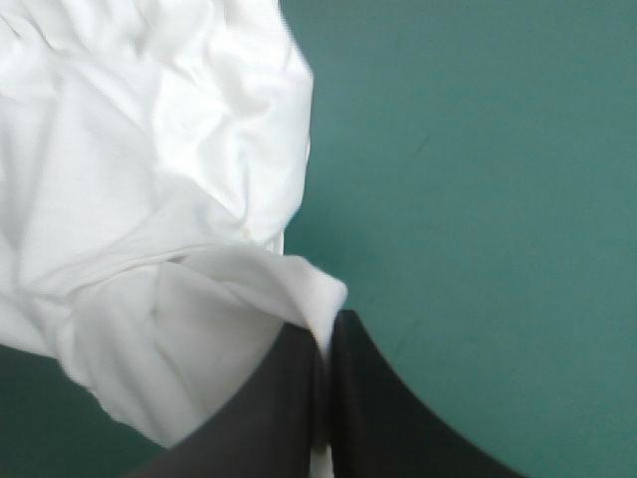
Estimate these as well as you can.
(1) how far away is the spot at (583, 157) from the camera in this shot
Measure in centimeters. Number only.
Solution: 29.1
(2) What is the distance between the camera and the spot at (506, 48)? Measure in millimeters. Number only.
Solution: 281
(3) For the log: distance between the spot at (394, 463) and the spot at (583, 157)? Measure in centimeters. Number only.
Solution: 28.0
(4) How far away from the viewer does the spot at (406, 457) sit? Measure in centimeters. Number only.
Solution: 6.4
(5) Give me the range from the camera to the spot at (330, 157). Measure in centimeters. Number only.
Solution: 28.1
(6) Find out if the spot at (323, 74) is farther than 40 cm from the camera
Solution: No
